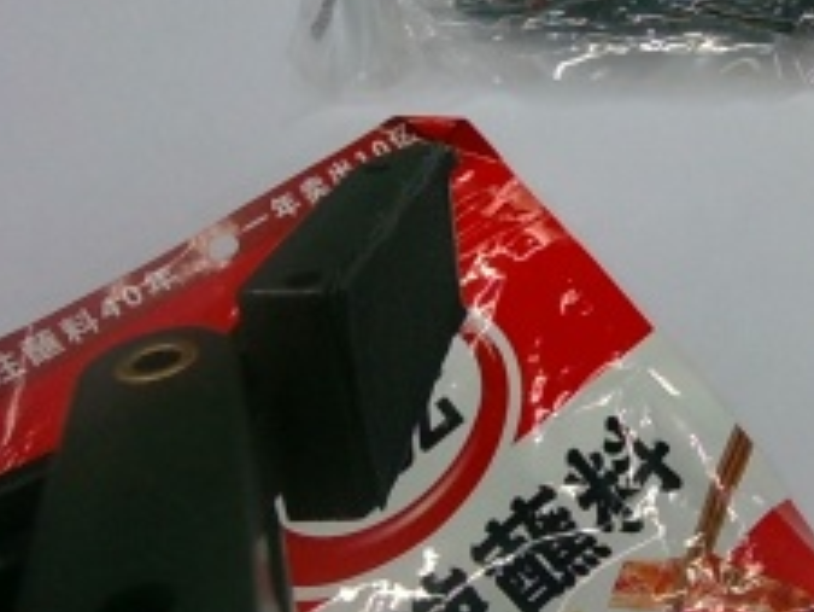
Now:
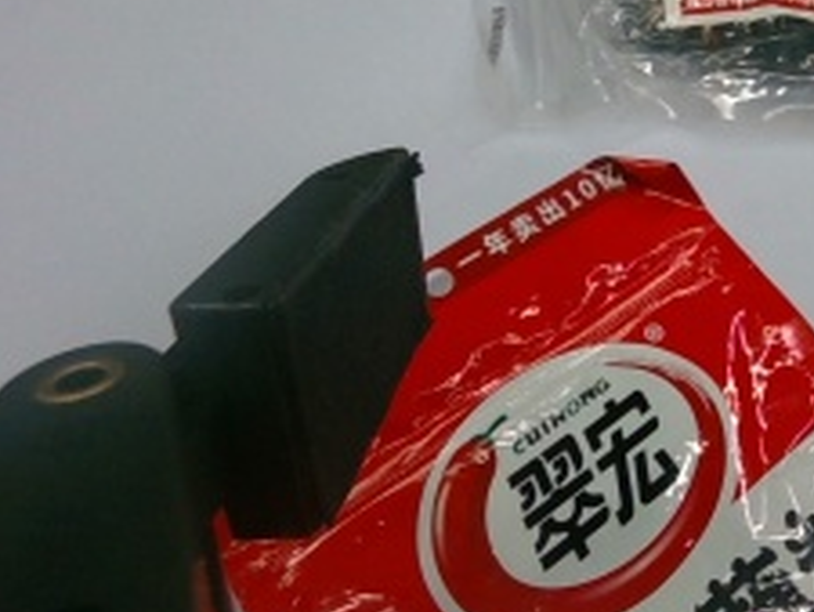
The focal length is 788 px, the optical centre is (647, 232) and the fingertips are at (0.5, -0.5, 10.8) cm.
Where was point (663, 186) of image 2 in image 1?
[458, 144]
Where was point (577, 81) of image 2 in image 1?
[398, 50]
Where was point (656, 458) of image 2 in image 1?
[438, 406]
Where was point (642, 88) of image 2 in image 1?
[464, 55]
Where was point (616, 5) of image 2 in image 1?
out of view
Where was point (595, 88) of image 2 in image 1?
[416, 56]
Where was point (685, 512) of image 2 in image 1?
[465, 456]
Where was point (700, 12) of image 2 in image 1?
out of view
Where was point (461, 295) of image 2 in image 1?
[243, 257]
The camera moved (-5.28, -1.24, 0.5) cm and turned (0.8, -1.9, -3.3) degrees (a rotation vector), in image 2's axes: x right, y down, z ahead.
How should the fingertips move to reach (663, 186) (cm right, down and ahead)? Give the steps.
Match in image 1: (458, 144)
Lens distortion: small
Corrected for the turn = (458, 144) rotated by (-0.8, 1.9, 3.3) degrees = (491, 146)
Disparity in x = 491 - 663 = -172 px
Pixels from centre = 491 - 647 = -156 px
Depth = (focal length * move right - pixels from centre * move ahead) / disparity = (788 * (-5.28) - (-156) * 0.5) / (-172) = (-4160.64 - (-78)) / (-172) = -4082.64 / (-172) = 23.7 cm
Right of the camera = (x - centre x) * depth / focal length = (663 - 647) * 23.7 / 788 = 0.5 cm
Down from the camera = (y - centre y) * depth / focal length = (186 - 232) * 23.7 / 788 = -1.4 cm
From the fingertips = (right, down, depth) - fingertips = (0.5, -1.4, 23.7) - (0.5, -0.5, 10.8) = (0.0, -0.9, 12.9) cm
Between the fingers? no
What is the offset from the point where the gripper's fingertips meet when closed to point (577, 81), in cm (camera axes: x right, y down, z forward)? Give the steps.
Match in image 1: (398, 50)
Lens distortion: small
Corrected for the turn = (398, 50) rotated by (-0.8, 1.9, 3.3) degrees = (438, 50)
Disparity in x = 438 - 577 = -139 px
Pixels from centre = 438 - 647 = -209 px
Depth = (focal length * move right - pixels from centre * move ahead) / disparity = (788 * (-5.28) - (-209) * 0.5) / (-139) = (-4160.64 - (-104.5)) / (-139) = -4056.14 / (-139) = 29.2 cm
Right of the camera = (x - centre x) * depth / focal length = (577 - 647) * 29.2 / 788 = -2.6 cm
Down from the camera = (y - centre y) * depth / focal length = (81 - 232) * 29.2 / 788 = -5.6 cm
From the fingertips = (right, down, depth) - fingertips = (-2.6, -5.6, 29.2) - (0.5, -0.5, 10.8) = (-3.1, -5.1, 18.4) cm
Between the fingers? no
